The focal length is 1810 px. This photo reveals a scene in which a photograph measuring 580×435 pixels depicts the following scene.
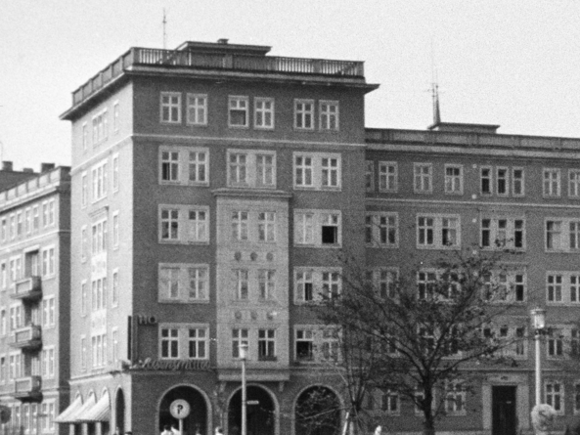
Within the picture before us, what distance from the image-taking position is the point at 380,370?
34.6m

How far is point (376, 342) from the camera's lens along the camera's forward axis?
119ft

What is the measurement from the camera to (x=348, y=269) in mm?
55588

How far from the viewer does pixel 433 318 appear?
3404 cm

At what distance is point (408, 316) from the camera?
34.3 metres

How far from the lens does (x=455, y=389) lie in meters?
36.2

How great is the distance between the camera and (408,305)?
113 feet

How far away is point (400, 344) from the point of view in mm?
34241
